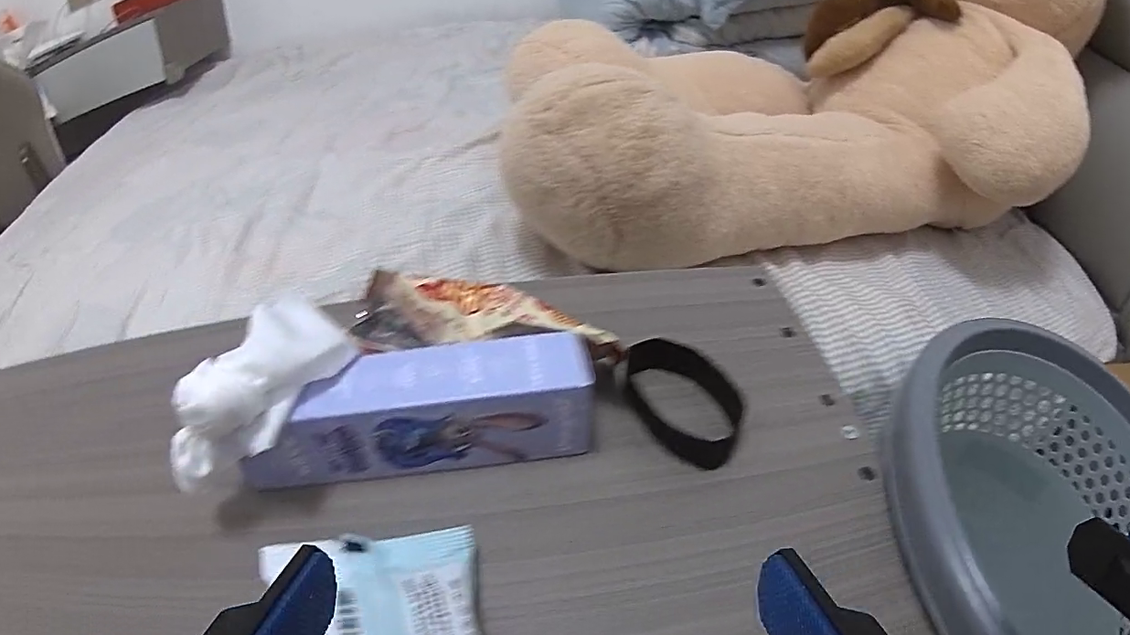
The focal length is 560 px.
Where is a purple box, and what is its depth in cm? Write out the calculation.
Position in the image: (514, 399)
Endpoints: (283, 427), (593, 389)
Apparent span = sqrt((593 - 283)^2 + (427 - 389)^2) = 312 px
Physical span: about 12.0 cm
Depth = focal length * physical span / apparent span = 560 * 12.0 / 312 = 21.5 cm
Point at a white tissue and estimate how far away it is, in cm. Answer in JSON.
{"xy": [235, 403], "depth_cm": 17.8}
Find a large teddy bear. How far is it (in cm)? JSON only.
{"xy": [885, 139], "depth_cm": 49.9}
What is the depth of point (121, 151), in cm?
84.1
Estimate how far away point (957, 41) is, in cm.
47.7
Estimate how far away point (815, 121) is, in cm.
49.7
